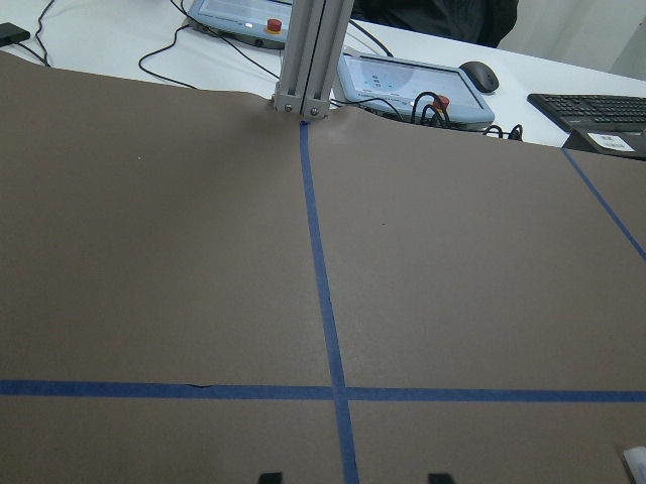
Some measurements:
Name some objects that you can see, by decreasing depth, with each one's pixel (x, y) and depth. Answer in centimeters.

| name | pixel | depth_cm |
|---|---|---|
| black keyboard | [605, 113] | 108.8 |
| black computer mouse | [481, 76] | 105.0 |
| aluminum profile post | [317, 28] | 51.3 |
| white cylindrical object | [635, 457] | 33.8 |

